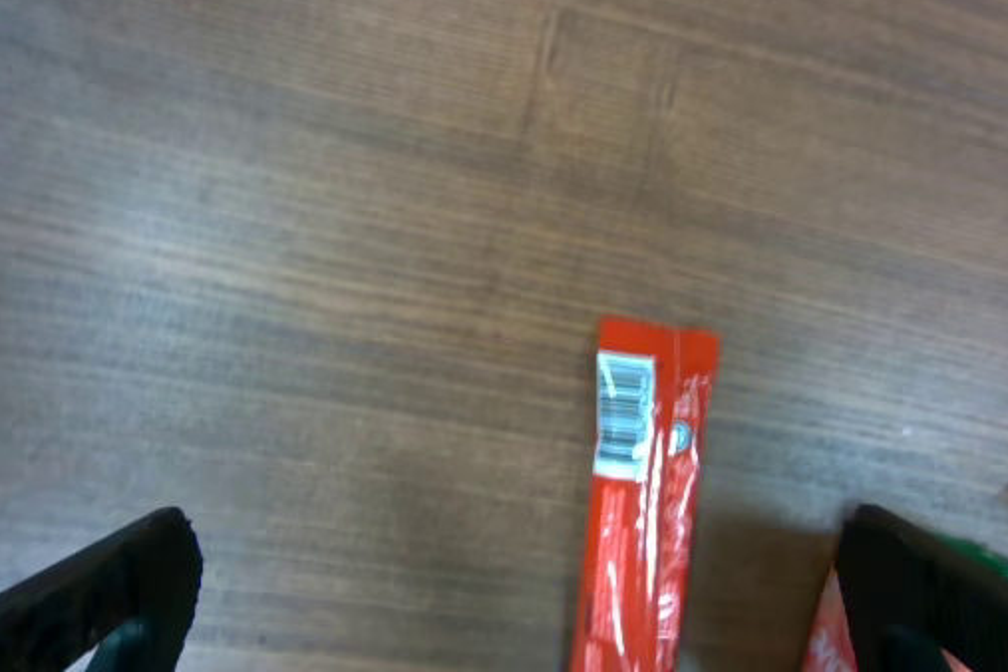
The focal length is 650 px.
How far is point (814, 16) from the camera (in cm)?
19.0
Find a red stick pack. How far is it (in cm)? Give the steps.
Location: (655, 360)
Edge pixels: (591, 494), (694, 503)
Span in pixels = sqrt((694 - 591)**2 + (503 - 494)**2) = 103 px
Actual span ~ 2.9 cm
Distance from the camera = focal length * actual span / span in pixels = 650 * 2.9 / 103 = 18.3 cm
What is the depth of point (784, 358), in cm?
18.8
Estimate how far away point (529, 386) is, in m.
0.176
